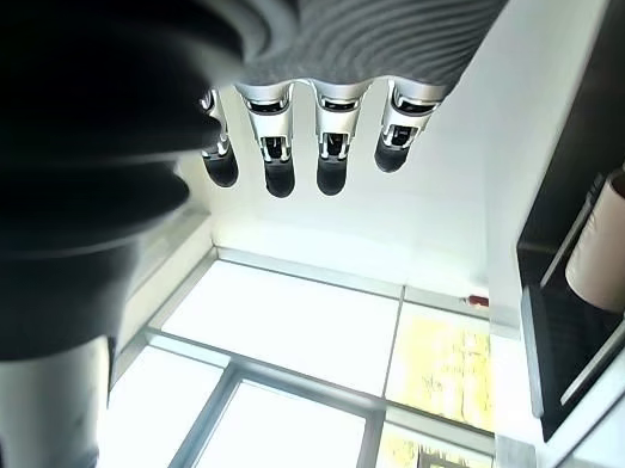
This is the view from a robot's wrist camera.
<question>How far back from the lens is pixel column 12, row 344? Round it.</question>
<answer>Pixel column 12, row 344 appears at a camera distance of 5 cm.</answer>
<question>Could you figure out which of pixel column 616, row 23 and pixel column 91, row 459 is farther away?</question>
<answer>Between pixel column 91, row 459 and pixel column 616, row 23, the one that lies farther from the camera is pixel column 616, row 23.</answer>
<question>Compute the depth of pixel column 115, row 315 in camera coordinates. Round it.</question>
<answer>The estimated depth of pixel column 115, row 315 from the camera is 7 cm.</answer>
<question>From this vantage point, how far off is pixel column 392, row 109? Round it.</question>
<answer>The z-distance from the camera to pixel column 392, row 109 is 14 cm.</answer>
